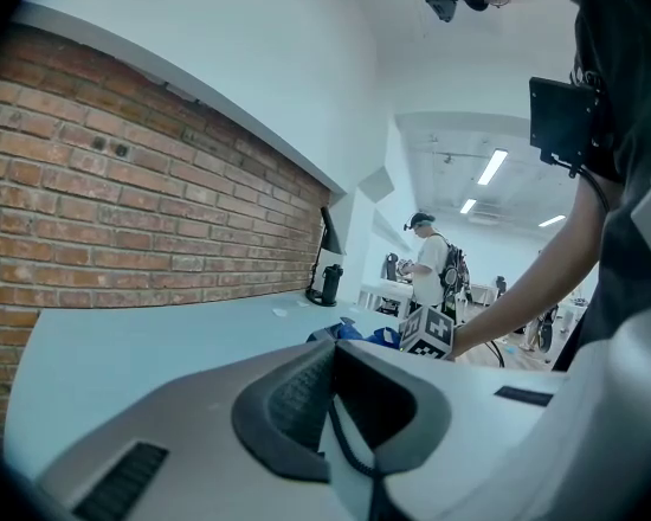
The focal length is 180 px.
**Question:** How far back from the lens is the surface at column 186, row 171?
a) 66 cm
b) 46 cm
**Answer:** b) 46 cm

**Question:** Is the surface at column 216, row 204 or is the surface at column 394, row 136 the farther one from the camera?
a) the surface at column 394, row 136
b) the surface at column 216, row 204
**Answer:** a) the surface at column 394, row 136

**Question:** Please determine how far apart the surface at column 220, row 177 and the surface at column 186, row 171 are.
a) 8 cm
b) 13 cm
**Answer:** b) 13 cm

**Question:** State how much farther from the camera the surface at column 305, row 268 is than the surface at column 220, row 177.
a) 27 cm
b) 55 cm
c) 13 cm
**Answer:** b) 55 cm

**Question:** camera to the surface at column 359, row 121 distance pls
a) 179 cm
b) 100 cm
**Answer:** b) 100 cm

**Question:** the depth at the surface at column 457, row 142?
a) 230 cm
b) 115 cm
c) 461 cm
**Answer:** a) 230 cm

